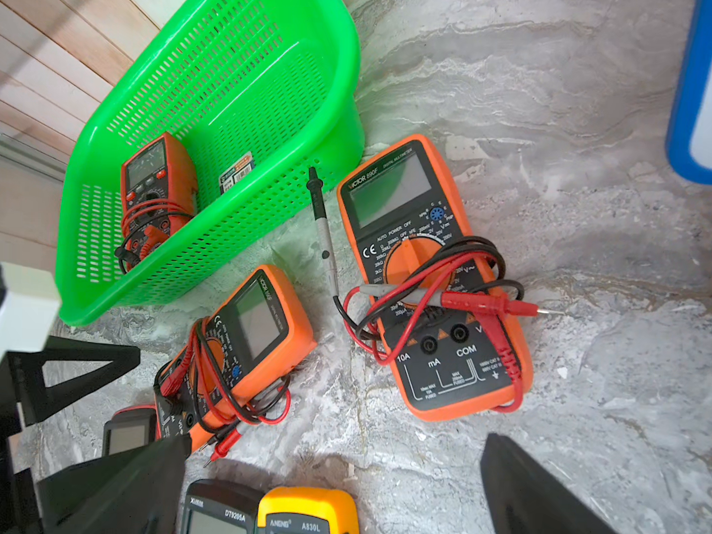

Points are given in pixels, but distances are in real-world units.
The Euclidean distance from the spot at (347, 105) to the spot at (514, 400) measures 0.192m.
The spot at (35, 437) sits 0.460m from the camera.
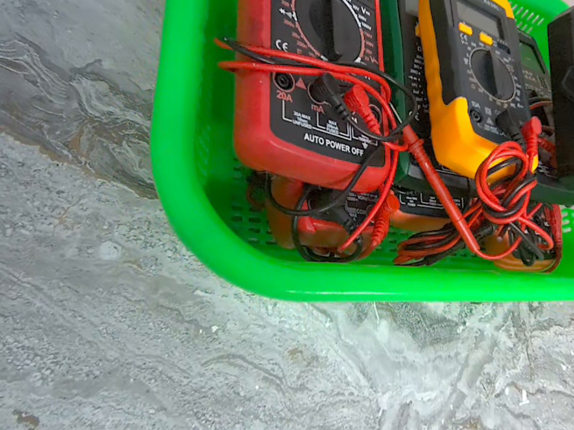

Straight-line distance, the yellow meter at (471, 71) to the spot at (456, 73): 0.011m.
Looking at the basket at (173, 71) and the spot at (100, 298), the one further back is the spot at (100, 298).
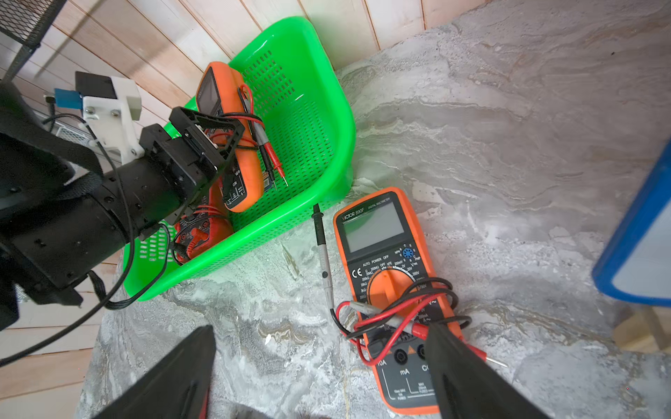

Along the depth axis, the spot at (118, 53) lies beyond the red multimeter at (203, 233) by 0.073m.
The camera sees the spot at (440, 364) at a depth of 0.087m.
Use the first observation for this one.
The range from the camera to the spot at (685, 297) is 0.191m.
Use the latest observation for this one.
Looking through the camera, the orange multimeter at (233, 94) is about 0.292m away.
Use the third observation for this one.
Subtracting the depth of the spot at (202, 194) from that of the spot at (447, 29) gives 0.059m.
